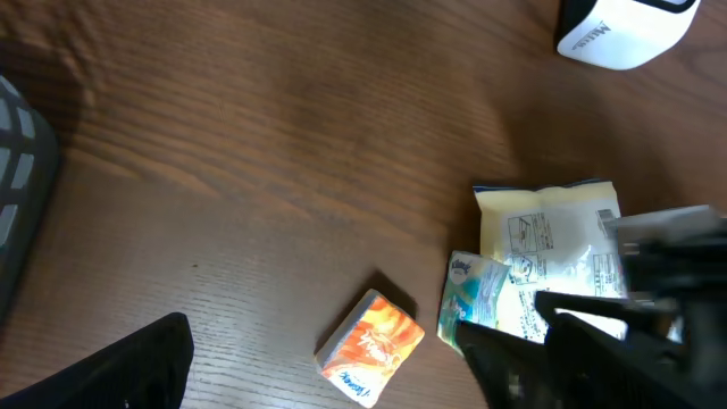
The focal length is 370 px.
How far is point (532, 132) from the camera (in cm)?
33.6
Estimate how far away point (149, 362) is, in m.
0.08
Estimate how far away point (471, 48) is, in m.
0.33
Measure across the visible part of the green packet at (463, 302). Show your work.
Actual size ~ 4.6 cm
Endpoints: (442, 297), (497, 311)
Apparent size = sqrt((497 - 442)**2 + (311 - 297)**2) = 57 px
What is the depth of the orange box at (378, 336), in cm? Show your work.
Actual size ~ 7.3 cm
Endpoints: (338, 387), (400, 309)
Apparent size = sqrt((400 - 338)**2 + (387 - 309)**2) = 100 px
Distance from the camera = focal length * actual size / apparent size = 370 * 7.3 / 100 = 27.0 cm
